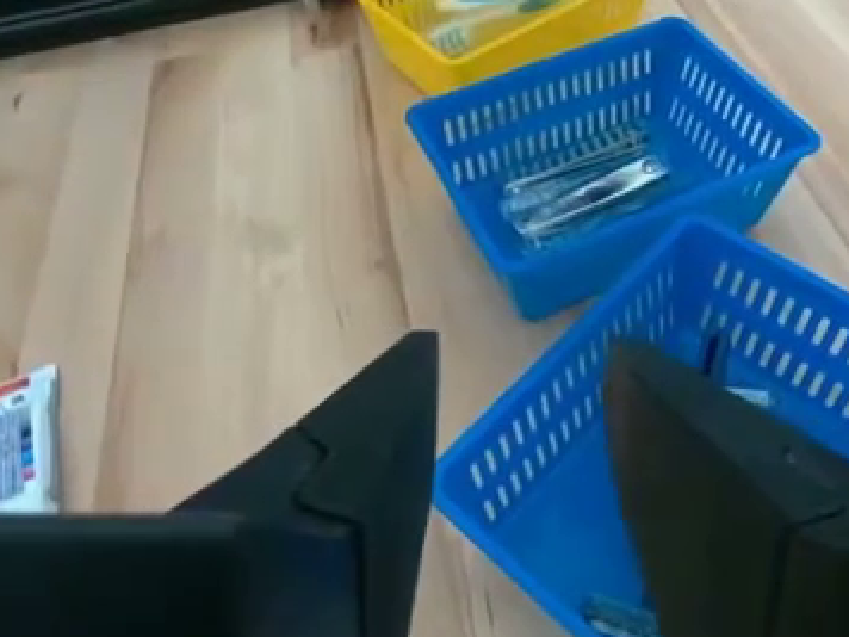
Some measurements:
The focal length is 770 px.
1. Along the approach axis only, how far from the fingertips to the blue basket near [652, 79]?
It's 307 mm.
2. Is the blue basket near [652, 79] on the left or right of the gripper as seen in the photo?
The answer is right.
